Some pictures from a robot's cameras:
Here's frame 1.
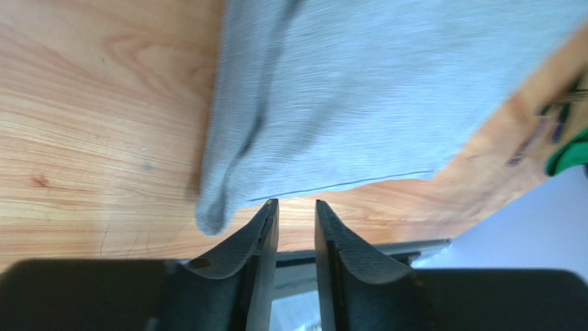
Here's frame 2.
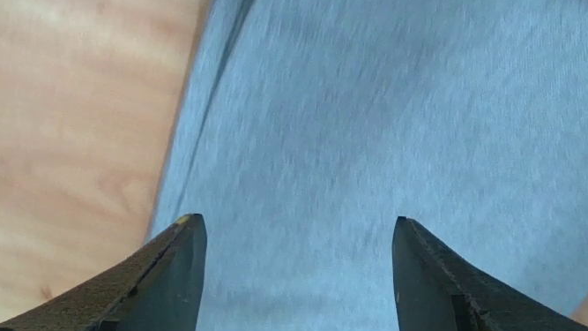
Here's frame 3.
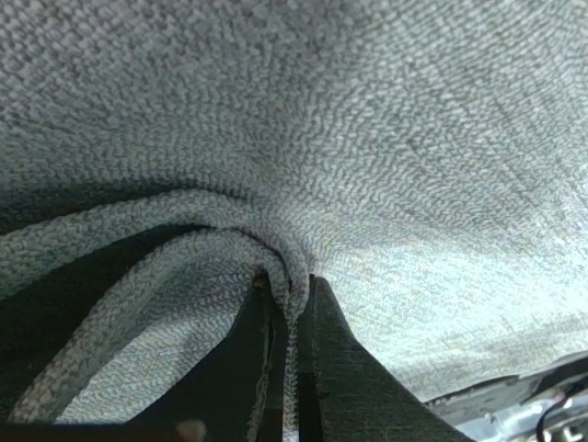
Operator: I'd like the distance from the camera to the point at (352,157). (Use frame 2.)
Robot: about 27.3 cm
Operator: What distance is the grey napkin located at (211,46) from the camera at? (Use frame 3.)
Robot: about 8.1 cm
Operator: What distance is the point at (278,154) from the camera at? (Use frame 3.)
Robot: about 10.7 cm
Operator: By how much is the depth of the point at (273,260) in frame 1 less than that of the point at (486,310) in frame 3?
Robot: 5.7 cm
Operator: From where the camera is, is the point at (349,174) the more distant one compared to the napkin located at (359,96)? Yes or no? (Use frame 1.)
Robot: yes
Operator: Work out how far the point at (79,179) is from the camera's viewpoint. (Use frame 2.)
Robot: about 26.0 cm
